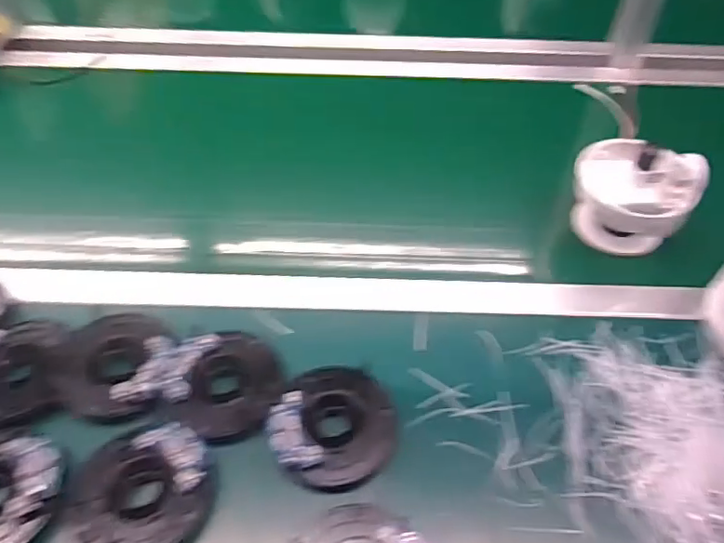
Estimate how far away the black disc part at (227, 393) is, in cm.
48.4
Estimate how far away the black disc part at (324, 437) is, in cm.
46.3
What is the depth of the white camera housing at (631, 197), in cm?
60.8
